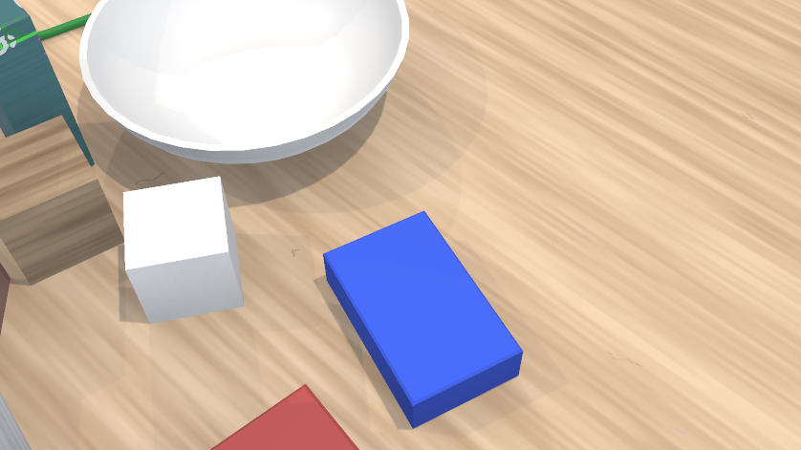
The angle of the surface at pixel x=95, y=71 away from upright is 20 deg.
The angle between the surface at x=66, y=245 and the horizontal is 90 deg.
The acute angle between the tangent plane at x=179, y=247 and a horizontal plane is 0 deg.
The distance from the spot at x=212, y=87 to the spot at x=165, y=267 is 4.7 in.
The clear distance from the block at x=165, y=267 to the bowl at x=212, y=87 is 0.4 in.
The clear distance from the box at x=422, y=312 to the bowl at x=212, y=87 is 1.7 in.
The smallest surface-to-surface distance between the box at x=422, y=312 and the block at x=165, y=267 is 1.2 in.
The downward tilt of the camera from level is 52 deg.
